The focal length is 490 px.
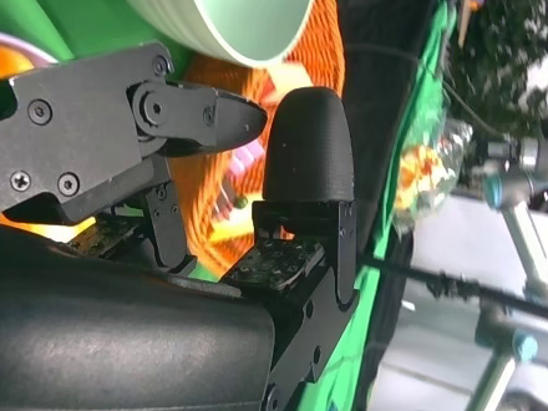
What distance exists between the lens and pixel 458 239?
198.4cm

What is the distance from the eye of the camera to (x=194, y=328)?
8.3 cm

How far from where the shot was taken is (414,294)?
161.8 cm

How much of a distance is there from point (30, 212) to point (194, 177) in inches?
9.00

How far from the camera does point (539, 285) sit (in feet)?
5.015

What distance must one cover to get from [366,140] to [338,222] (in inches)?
35.85

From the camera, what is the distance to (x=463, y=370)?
1.755 meters

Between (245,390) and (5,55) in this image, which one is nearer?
(245,390)

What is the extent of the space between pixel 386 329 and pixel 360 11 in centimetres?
82.1

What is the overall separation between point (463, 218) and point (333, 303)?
6.643 ft

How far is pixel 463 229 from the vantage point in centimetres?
199.3

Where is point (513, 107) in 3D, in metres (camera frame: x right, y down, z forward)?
(2.092, -0.853, 4.128)

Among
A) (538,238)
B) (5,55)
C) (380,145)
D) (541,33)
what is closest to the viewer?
(5,55)

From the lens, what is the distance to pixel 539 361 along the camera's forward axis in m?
1.494

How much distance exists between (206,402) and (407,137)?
1.019 m

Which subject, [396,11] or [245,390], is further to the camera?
[396,11]

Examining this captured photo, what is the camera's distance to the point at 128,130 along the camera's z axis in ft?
0.380

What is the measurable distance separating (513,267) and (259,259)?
2.003 m

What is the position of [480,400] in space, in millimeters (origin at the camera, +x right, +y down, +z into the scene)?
(570, 539, 1321)

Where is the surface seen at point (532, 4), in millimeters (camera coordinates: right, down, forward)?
(2300, -1791, 4173)

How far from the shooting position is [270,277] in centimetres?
13.4

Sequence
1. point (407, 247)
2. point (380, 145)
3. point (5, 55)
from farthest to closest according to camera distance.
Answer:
point (407, 247), point (380, 145), point (5, 55)

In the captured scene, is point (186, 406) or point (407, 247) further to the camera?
point (407, 247)
